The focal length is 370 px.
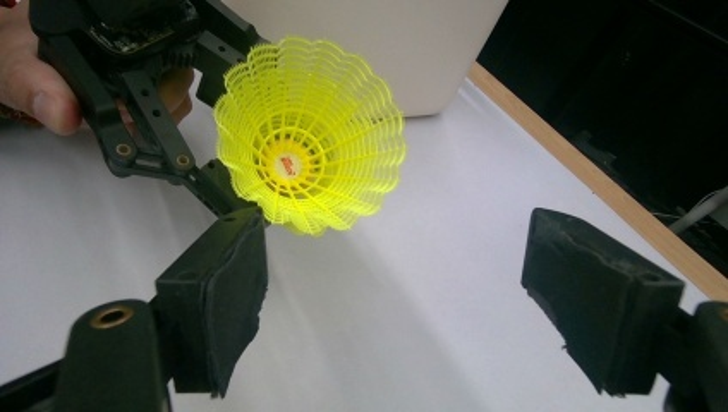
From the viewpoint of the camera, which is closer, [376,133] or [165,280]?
[165,280]

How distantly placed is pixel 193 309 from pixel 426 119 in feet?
1.212

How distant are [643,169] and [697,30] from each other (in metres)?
0.815

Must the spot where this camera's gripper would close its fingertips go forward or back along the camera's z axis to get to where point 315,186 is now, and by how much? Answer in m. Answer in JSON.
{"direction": "forward", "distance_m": 0.060}

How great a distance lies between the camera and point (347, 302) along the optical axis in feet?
0.764

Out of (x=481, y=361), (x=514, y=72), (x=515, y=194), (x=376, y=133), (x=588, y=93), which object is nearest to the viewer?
(x=376, y=133)

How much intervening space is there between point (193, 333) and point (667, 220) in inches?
75.31

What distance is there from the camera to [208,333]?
6.3cm

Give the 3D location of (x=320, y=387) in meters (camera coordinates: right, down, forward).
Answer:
(-0.023, 0.096, 0.196)

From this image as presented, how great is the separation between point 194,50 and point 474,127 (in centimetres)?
31.4

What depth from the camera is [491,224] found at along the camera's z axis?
32.0 cm

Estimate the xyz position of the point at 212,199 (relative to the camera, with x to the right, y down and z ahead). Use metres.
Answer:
(-0.069, -0.003, 0.171)

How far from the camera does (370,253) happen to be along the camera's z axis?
0.263m

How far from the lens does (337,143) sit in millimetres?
167

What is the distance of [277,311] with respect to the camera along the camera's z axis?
0.216 metres

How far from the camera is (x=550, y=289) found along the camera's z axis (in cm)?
8.5

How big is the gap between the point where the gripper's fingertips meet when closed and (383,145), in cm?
5.6

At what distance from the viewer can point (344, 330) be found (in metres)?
0.221

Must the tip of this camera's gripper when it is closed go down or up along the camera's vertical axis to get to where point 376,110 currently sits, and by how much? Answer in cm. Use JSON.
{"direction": "up", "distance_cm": 4.6}

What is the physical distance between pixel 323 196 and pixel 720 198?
1.664 m

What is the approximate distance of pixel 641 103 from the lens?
1388mm

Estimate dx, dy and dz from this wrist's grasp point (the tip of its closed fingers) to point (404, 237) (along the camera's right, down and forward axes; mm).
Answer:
(22, 18, 169)

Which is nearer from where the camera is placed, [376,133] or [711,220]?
[376,133]

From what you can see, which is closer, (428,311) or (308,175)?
(308,175)

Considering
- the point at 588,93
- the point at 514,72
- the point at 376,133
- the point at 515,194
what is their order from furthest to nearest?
the point at 514,72, the point at 588,93, the point at 515,194, the point at 376,133

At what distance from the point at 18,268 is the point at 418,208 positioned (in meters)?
0.253

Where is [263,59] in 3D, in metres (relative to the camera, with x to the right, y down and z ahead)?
(-0.037, -0.055, 0.140)
